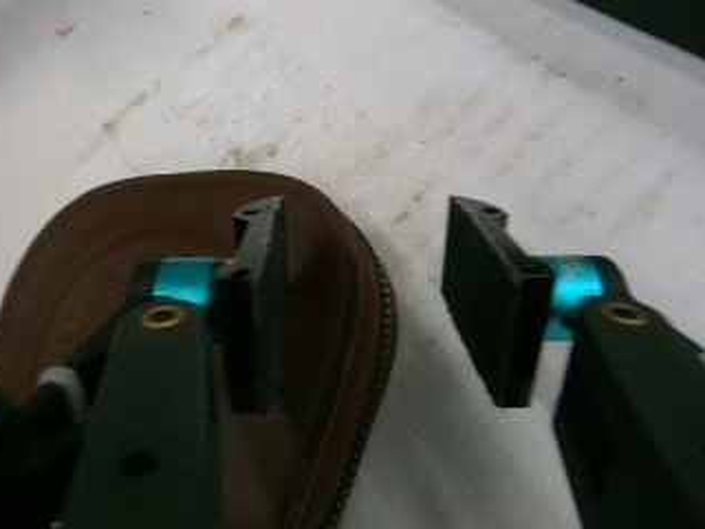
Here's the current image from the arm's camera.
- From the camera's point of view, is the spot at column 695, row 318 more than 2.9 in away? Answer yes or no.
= yes
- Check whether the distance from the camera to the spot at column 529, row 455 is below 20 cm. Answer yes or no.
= yes
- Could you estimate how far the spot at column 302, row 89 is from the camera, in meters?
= 0.17
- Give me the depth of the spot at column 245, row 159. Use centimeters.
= 16
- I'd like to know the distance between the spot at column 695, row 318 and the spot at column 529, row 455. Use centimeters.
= 5
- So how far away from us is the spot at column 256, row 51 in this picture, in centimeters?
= 19
